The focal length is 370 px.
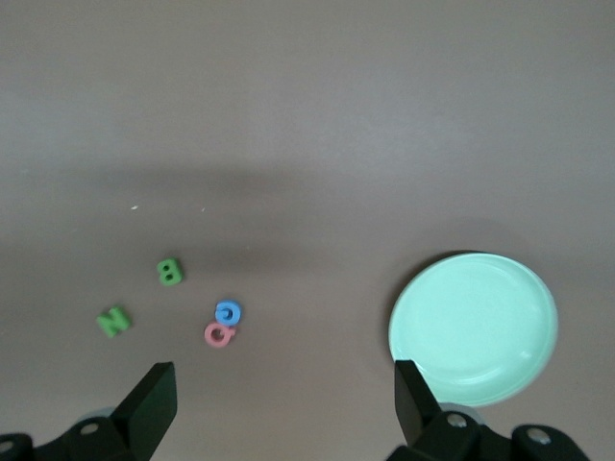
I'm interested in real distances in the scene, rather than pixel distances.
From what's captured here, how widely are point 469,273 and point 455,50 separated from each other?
0.26 metres

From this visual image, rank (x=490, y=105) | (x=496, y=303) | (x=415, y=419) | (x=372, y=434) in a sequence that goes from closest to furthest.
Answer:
(x=415, y=419) → (x=490, y=105) → (x=496, y=303) → (x=372, y=434)

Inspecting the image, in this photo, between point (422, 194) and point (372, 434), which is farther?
point (372, 434)

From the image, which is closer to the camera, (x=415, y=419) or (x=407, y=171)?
(x=415, y=419)

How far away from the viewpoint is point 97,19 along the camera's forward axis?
0.40 metres

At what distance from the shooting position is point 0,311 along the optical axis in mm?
468

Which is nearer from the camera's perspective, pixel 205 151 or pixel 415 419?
pixel 415 419

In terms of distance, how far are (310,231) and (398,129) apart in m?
0.15

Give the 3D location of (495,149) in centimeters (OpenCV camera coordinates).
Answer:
(21.3, -9.5, 42.3)

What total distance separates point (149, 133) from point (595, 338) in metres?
0.60

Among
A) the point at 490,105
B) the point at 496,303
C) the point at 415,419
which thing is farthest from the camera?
the point at 496,303

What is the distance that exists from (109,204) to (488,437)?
1.483ft

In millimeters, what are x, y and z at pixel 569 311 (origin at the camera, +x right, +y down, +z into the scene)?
(326, 100, 462)

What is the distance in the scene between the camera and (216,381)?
0.48 m

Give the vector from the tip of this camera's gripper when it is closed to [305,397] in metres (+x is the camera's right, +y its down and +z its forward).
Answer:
(0.005, 0.158, 0.325)

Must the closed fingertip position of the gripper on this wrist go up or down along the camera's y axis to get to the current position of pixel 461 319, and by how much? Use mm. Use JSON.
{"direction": "down", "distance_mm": 49}

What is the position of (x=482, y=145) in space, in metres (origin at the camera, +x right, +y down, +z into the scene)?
(0.198, -0.099, 0.422)

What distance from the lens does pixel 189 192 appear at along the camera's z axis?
0.43m

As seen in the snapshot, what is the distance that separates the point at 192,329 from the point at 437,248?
0.32 m

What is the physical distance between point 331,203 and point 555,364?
361 millimetres

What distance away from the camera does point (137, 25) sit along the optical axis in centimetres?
40.1

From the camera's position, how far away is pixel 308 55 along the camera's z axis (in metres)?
0.41

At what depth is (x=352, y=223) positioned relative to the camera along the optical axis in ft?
1.45

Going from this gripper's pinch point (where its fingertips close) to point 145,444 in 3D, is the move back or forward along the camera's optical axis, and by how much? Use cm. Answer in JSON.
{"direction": "back", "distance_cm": 4.3}

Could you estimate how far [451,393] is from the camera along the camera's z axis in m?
0.47

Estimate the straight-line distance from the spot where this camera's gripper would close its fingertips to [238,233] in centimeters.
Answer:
29.6

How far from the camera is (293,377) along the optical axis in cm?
48.3
